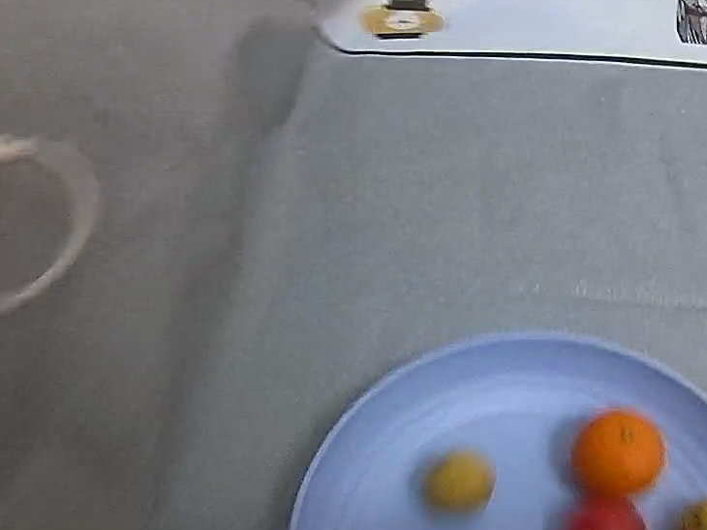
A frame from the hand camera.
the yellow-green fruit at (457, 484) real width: 0.027 m.
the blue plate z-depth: 0.303 m.
